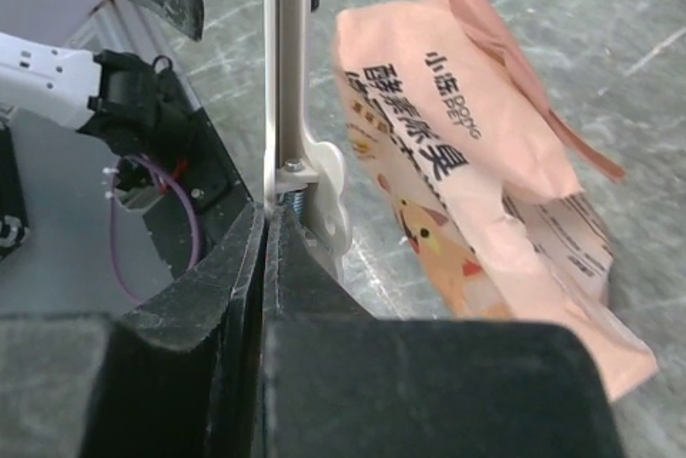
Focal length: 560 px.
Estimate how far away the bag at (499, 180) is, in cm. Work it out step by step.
Real size: about 27.3 cm
Edge pixels: (395, 1), (624, 393)
Size in pixels = sqrt((624 - 395)^2 + (393 - 1)^2) = 454 px
Distance from the camera = focal length * real size / size in pixels = 560 * 27.3 / 454 = 33.7 cm
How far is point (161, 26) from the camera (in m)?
0.747
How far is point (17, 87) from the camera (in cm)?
48.4
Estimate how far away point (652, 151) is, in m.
0.425
